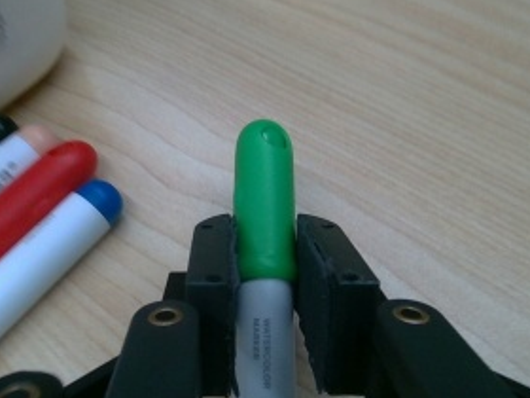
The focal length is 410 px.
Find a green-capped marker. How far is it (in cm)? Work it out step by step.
Pixel: (265, 196)
Opposite edges: (233, 200), (294, 200)
Size in the image = 294 - 233 = 61 px
True size ≈ 1.5 cm
Distance from the camera = focal length * true size / size in the image = 410 * 1.5 / 61 = 10.1 cm
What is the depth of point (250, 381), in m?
0.08
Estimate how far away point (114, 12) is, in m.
0.18
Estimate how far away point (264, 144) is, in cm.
10.7
